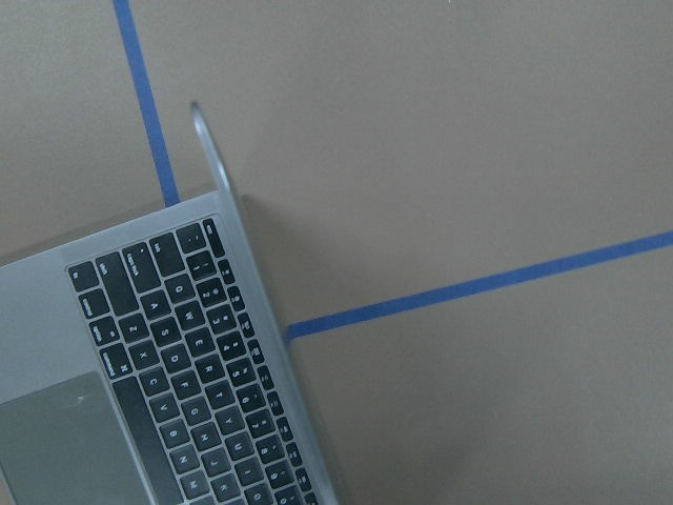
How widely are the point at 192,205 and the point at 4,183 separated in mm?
128

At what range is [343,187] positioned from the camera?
0.334 meters

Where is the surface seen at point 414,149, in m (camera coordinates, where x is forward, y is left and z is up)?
(0.334, -0.054, 0.072)

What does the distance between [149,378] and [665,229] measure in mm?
368

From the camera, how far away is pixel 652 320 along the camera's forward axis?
0.346 metres

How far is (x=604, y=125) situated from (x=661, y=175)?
2.12 inches

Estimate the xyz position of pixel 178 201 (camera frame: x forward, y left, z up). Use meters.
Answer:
(0.330, 0.107, 0.036)

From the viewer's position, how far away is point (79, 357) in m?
0.323

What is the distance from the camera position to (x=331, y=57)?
328mm

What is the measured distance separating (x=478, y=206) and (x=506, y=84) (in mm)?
85

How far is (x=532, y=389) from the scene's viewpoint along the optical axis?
0.347 m

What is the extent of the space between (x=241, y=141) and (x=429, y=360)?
7.86 inches

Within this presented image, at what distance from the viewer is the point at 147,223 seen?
324mm

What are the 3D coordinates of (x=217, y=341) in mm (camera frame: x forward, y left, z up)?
(325, 79, -58)

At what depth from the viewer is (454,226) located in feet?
1.109

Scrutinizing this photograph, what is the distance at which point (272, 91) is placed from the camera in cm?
32.9

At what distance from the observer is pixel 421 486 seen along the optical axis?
0.350m

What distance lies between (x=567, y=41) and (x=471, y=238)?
0.148 meters
